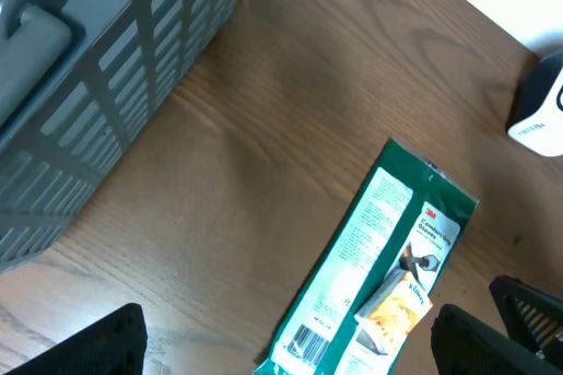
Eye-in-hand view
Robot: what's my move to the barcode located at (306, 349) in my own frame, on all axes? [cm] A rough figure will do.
2 to the right, 22 down and 18 forward

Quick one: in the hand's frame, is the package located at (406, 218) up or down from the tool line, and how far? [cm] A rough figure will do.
13 down

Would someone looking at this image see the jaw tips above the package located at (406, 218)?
no

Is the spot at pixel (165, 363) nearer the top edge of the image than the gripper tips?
no

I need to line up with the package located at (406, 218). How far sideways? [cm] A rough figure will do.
13 to the right

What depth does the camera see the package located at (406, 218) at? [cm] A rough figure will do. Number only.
41

